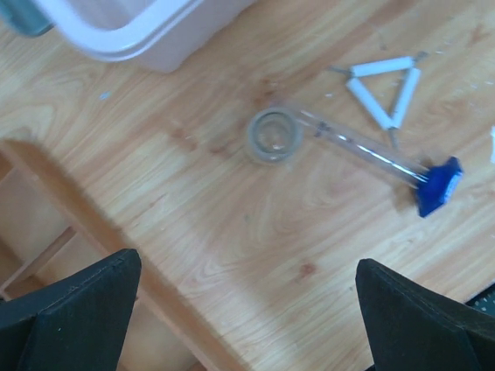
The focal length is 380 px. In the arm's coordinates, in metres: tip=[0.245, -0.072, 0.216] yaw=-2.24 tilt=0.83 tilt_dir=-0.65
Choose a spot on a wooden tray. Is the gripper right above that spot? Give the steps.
Wooden tray: at (10, 232)
Going straight down, the gripper lands at: (252, 223)
Offset right in the picture ≈ -0.227 m
Offset up in the picture ≈ -0.013 m
Picture right, in the arm's axes = (cos(yaw), sin(yaw)) = (cos(-2.24), sin(-2.24)) = (-0.620, -0.784)
Picture up, in the arm's axes = (-sin(yaw), cos(yaw)) = (0.784, -0.620)
Move = offset right × picture right + offset up × picture up = -0.227 × (-0.620, -0.784) + (-0.013) × (0.784, -0.620) = (0.131, 0.186) m
New position = tip + move = (0.245, -0.072) + (0.131, 0.186) = (0.376, 0.114) m
Distance to move = √(0.131² + 0.186²) = 0.228 m
Lined up (within 0.02 m)? 0.228 ≥ 0.02, so no
